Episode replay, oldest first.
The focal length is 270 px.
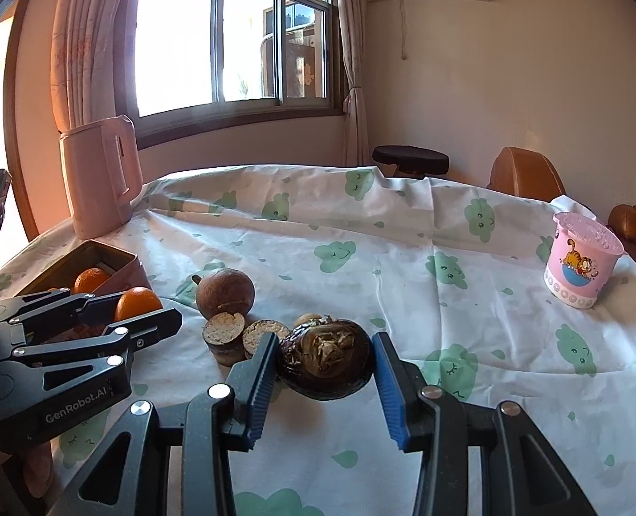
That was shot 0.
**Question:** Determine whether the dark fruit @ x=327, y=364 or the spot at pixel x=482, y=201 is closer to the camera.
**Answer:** The dark fruit @ x=327, y=364.

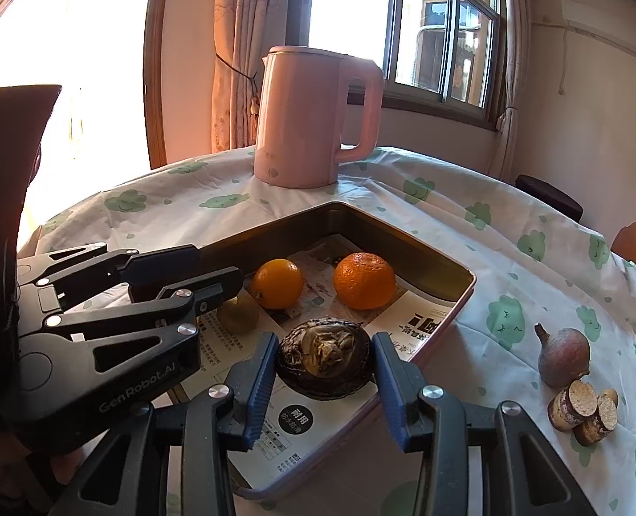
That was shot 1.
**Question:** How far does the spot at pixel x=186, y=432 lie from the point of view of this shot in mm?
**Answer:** 56 mm.

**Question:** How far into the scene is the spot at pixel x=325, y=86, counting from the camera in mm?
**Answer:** 324 mm.

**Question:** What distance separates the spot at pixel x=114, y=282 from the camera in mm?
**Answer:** 124 mm.

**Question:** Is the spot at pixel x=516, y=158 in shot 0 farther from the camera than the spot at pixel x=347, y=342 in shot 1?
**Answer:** Yep.

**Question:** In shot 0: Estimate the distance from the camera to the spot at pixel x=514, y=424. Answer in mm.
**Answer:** 52 mm.

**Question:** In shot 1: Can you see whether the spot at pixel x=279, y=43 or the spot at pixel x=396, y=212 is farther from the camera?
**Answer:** The spot at pixel x=279, y=43.

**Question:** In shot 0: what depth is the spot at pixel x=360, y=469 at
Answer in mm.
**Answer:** 113 mm.

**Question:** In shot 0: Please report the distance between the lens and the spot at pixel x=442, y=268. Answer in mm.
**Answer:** 271 mm.

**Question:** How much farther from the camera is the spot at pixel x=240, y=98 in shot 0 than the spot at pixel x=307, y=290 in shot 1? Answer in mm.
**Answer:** 1224 mm.

